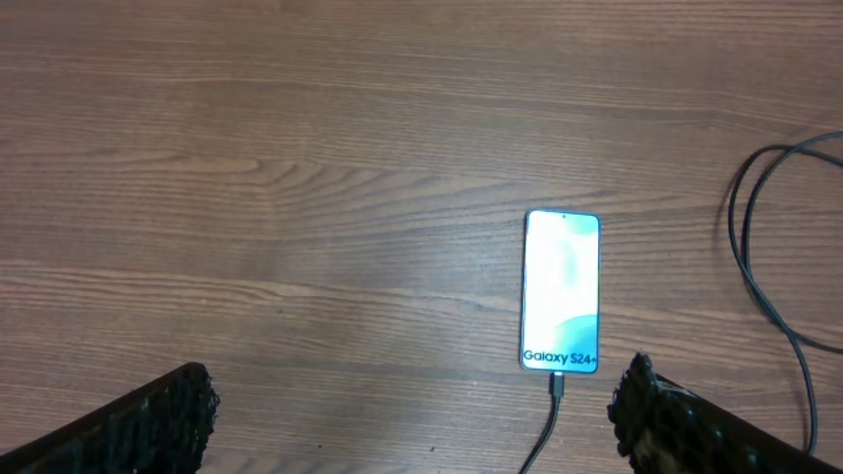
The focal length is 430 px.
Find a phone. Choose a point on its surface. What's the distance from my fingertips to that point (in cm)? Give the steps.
Where the fingertips would meet: at (418, 389), depth ≈ 9.5 cm
Phone: at (560, 304), depth ≈ 42.0 cm
Forward = object depth - fingertip depth = 42.0 - 9.5 = 32.5 cm
Right of the fingertips ≈ 13.6 cm
Down from the fingertips ≈ 3.2 cm
Straight-line distance = sqrt(forward^2 + right^2 + down^2) = sqrt(32.5^2 + 13.6^2 + 3.2^2) = 35.4 cm
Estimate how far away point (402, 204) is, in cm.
43.8
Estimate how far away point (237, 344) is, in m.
0.41
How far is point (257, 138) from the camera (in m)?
0.44
